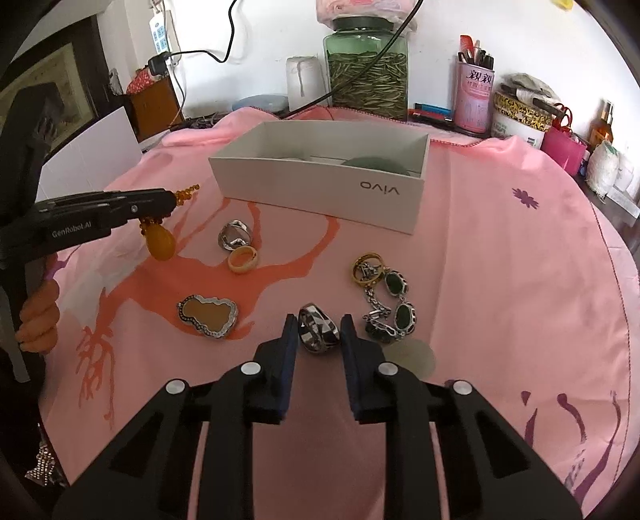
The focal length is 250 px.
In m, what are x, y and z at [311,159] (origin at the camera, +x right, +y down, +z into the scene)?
(-0.007, -0.111, 0.253)

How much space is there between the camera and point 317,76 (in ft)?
1.158

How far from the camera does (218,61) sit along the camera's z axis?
0.372 meters

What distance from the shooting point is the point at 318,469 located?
8.2 cm

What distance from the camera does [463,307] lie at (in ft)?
0.413

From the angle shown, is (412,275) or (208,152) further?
(208,152)

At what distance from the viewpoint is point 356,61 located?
24.0 cm

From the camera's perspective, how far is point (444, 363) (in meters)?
0.107

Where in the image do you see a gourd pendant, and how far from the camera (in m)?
(208,314), 0.137 m

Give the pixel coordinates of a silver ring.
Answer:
(318, 326)

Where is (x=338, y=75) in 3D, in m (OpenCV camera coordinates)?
(0.028, -0.257, 0.268)

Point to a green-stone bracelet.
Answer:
[394, 310]

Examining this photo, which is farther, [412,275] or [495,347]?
[412,275]

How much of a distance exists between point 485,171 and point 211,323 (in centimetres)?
29.9

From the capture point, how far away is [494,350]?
105 mm

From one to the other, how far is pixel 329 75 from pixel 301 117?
0.270ft

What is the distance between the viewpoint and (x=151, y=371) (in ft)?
0.389

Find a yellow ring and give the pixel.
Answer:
[243,259]

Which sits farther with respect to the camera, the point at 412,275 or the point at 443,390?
the point at 412,275

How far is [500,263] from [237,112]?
0.384 meters

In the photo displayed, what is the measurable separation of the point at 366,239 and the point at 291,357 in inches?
4.21
